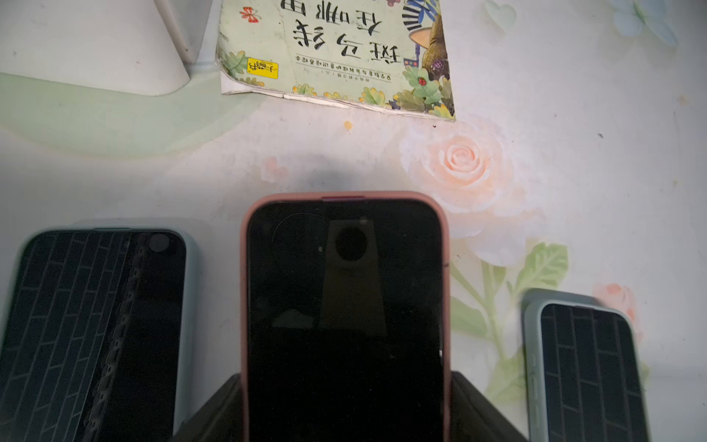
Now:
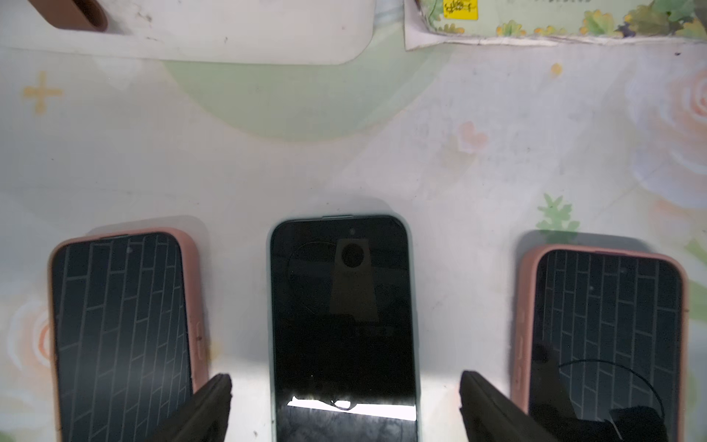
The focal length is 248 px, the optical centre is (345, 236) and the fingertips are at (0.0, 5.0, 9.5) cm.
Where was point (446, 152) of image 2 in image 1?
[250, 180]
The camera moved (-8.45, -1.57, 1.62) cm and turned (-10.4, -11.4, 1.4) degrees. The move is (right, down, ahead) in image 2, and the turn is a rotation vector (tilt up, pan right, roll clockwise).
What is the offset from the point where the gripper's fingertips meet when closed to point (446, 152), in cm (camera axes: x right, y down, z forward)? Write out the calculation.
In image 1: (250, 180)
Lens distortion: small
Corrected for the turn = (250, 180) rotated by (10.4, 11.4, -1.4) degrees = (298, 136)
Disparity in x = 298 − 446 = -148 px
Pixels from centre = 298 − 345 = -47 px
Depth = (focal length × move right − pixels from centre × move ahead) ÷ disparity = (248 × (-8.45) − (-47) × 1.62) ÷ (-148) = (-2095.6 − (-76.14)) ÷ (-148) = -2019.46 ÷ (-148) = 13.6 cm
Right of the camera ≈ 5.6 cm
Down from the camera ≈ -4.3 cm
Offset = (right, down, depth) − fingertips = (5.6, -4.3, 13.6) − (0.0, 5.0, 9.5) = (5.6, -9.3, 4.1) cm
If I closed now, would that point be between the fingertips? no
